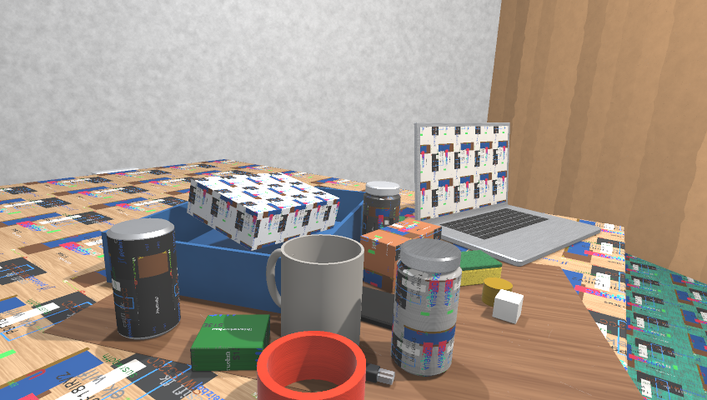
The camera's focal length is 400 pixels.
- Quick one: depth of the mug @ x=318, y=285, in meters? Tell me briefly.
- Its depth is about 0.388 m.
- Quick one: depth of the jar @ x=425, y=306, in meters? Tell me briefly.
- Its depth is about 0.374 m.
- Quick one: depth of the laptop @ x=478, y=194, in meters? Tell me briefly.
- Its depth is about 0.980 m.
- Quick one: depth of the can @ x=144, y=277, in meters? Tell me briefly.
- Its depth is about 0.420 m.
- Quick one: depth of the surface at x=523, y=312, in meters? Tell me briefly.
- Its depth is about 0.533 m.
- Quick one: depth of the surface at x=132, y=377, in meters? Tell me briefly.
- Its depth is about 0.382 m.
